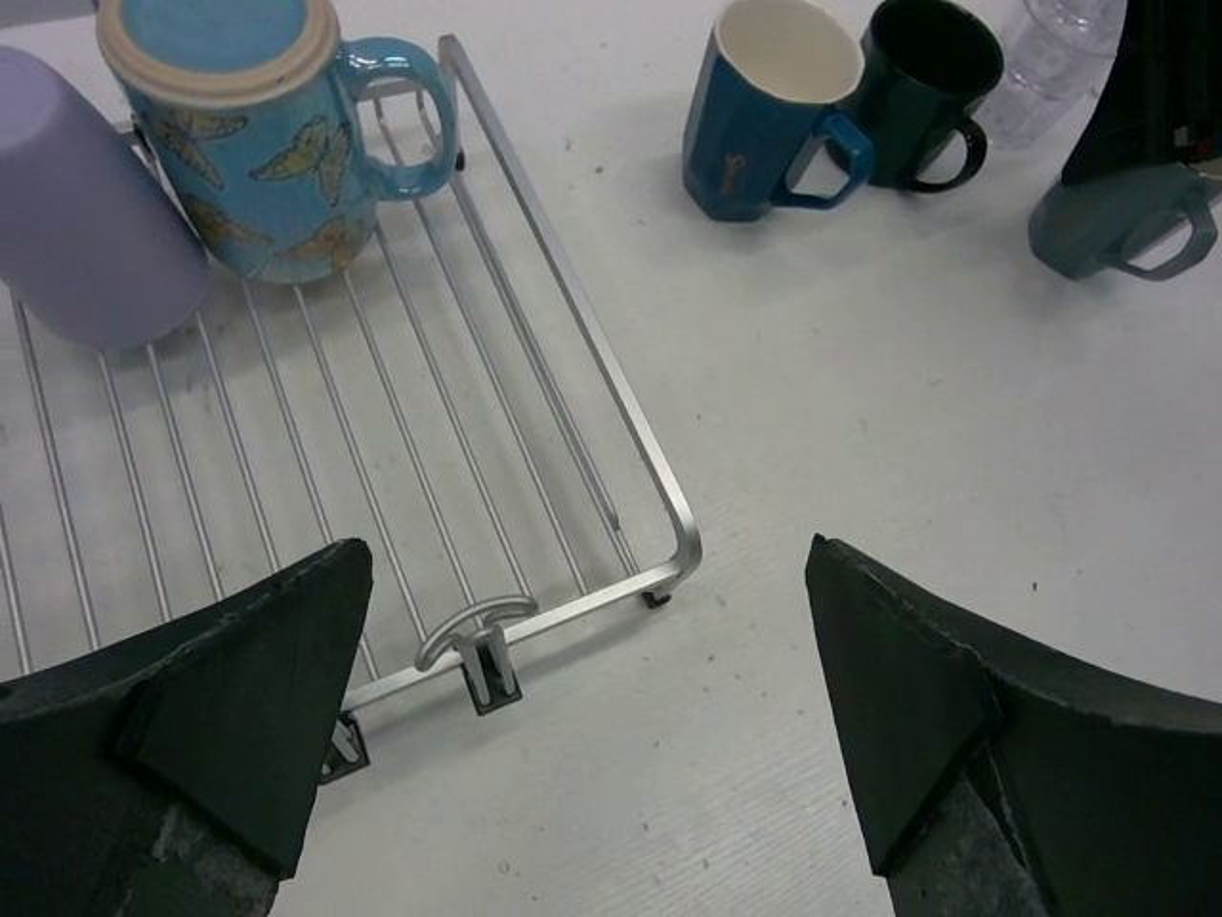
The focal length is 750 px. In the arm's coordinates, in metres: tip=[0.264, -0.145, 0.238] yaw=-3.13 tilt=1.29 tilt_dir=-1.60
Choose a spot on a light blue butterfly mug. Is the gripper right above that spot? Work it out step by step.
Light blue butterfly mug: pixel (243, 86)
Going straight down, the gripper lands at: (524, 718)
Gap right in the image ≈ -0.119 m
Gap up in the image ≈ 0.191 m
Image right, in the arm's axes = (cos(yaw), sin(yaw)) = (cos(-3.13), sin(-3.13)) = (-1.000, -0.012)
Image up, in the arm's axes = (-sin(yaw), cos(yaw)) = (0.012, -1.000)
Move = gap right × image right + gap up × image up = -0.119 × (-1.000, -0.012) + 0.191 × (0.012, -1.000) = (0.121, -0.190) m
Target = tip + move = (0.264, -0.145) + (0.121, -0.190) = (0.385, -0.335) m
Distance to move = √(0.121² + (-0.190)²) = 0.225 m
Lined up (within 0.02 m)? 0.225 ≥ 0.02, so no
